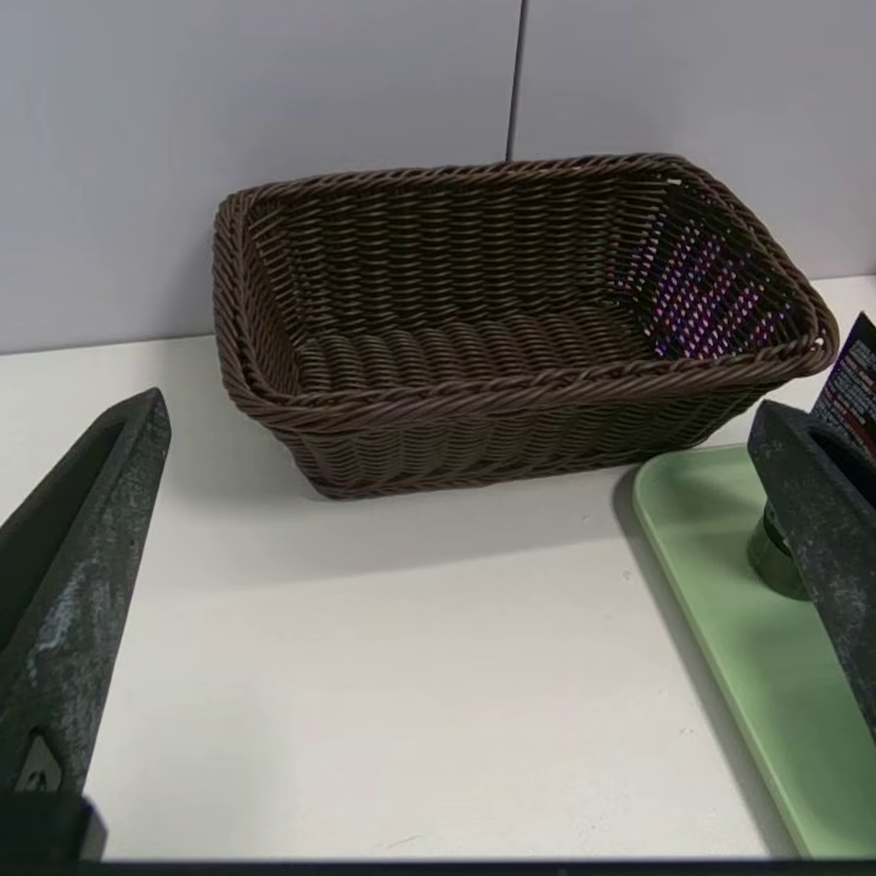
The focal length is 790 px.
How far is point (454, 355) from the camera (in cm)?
49.8
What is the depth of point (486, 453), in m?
0.41
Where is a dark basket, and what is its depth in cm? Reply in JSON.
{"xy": [509, 318], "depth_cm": 52.4}
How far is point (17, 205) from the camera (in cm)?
45.0
